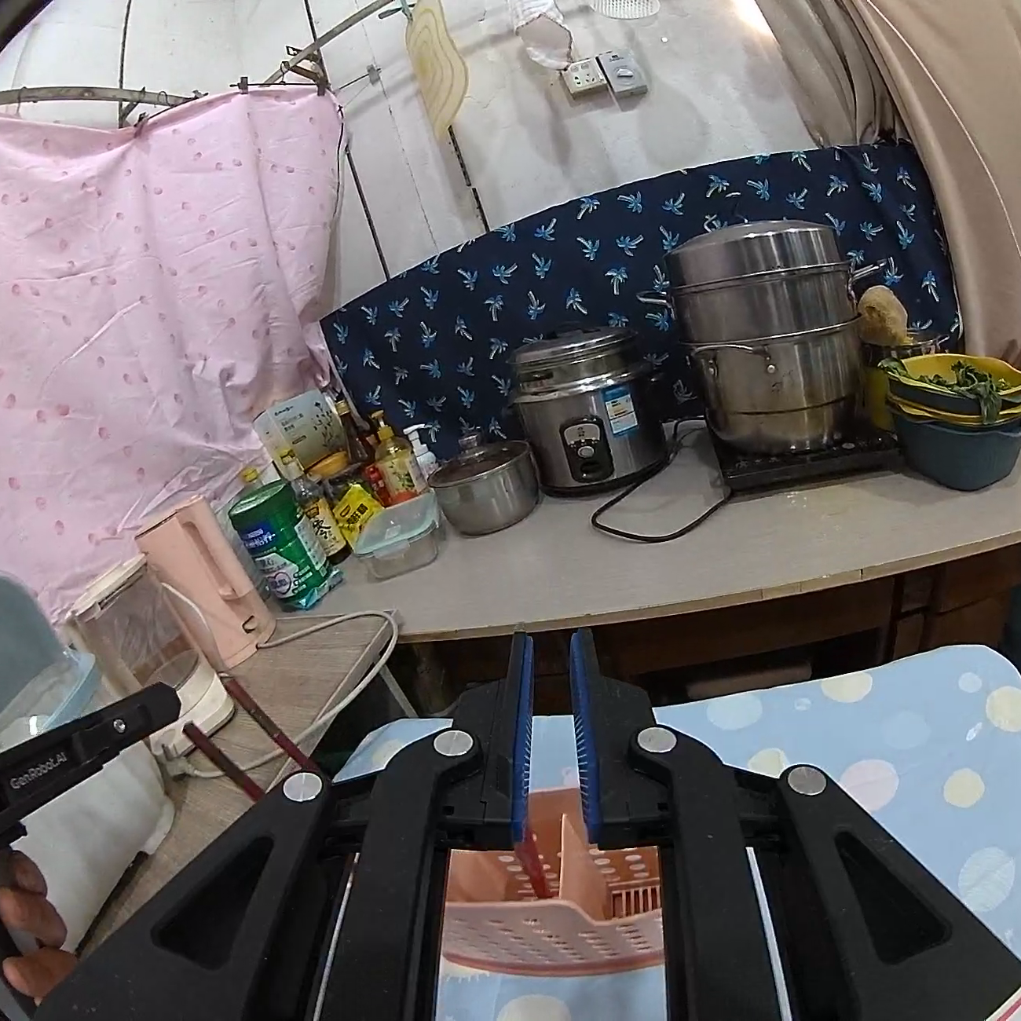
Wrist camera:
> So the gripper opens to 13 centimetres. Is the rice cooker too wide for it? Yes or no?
yes
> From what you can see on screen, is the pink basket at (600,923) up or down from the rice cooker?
down
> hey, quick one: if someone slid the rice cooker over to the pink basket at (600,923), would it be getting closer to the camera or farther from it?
closer
